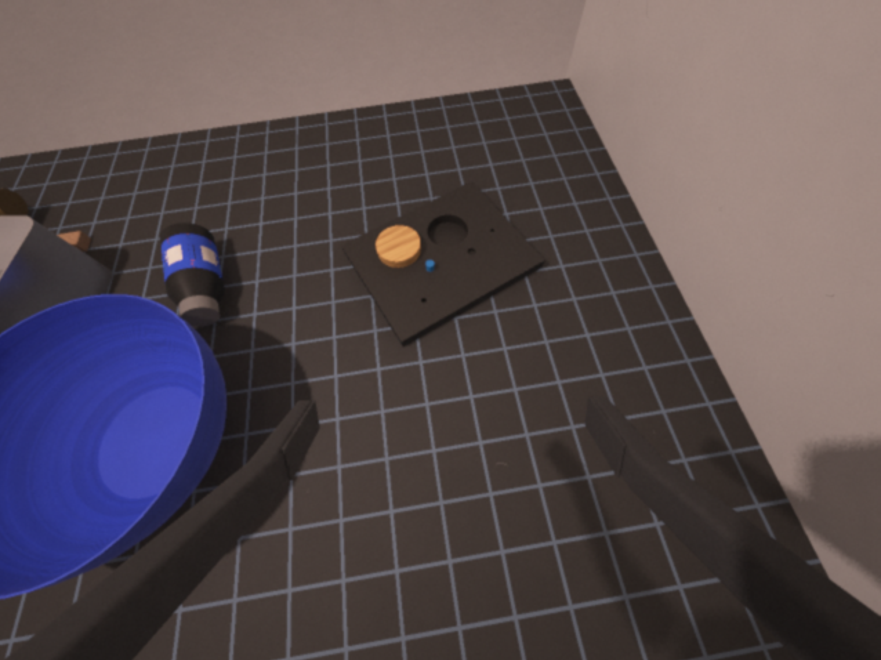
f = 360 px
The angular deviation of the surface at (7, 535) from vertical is 28 degrees.
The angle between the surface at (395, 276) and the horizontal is 0 degrees.
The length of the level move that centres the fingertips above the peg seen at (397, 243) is 21 centimetres.
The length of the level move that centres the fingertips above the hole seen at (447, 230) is 22 centimetres.
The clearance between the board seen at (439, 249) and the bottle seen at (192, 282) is 12 centimetres.
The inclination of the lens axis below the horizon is 65 degrees.
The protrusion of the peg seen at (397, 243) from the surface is 1 centimetre.
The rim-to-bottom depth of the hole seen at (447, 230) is 1 centimetre.
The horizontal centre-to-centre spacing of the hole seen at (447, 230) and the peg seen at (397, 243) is 5 centimetres.
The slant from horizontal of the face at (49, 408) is 54 degrees.
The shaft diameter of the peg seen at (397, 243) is 4 centimetres.
